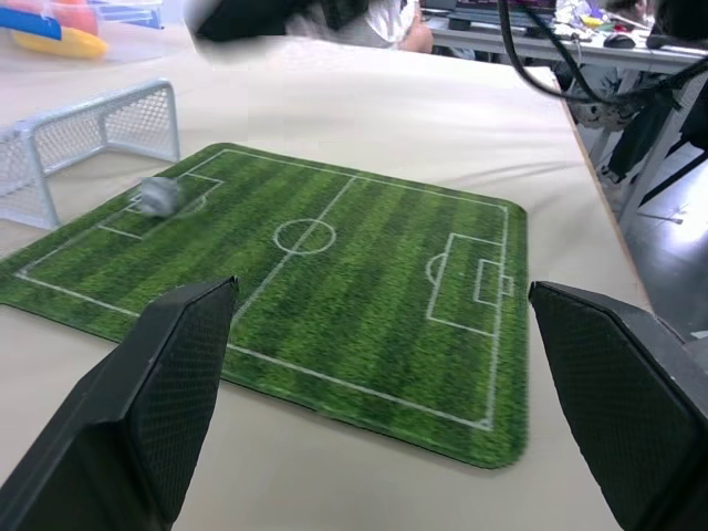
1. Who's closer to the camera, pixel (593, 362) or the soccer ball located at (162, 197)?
pixel (593, 362)
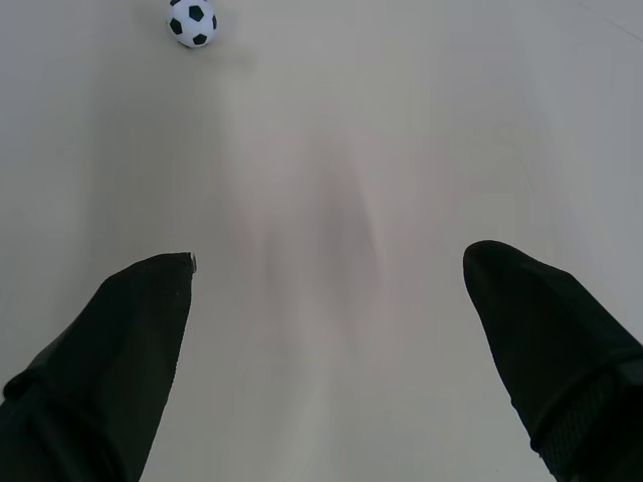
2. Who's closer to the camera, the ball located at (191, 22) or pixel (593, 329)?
pixel (593, 329)
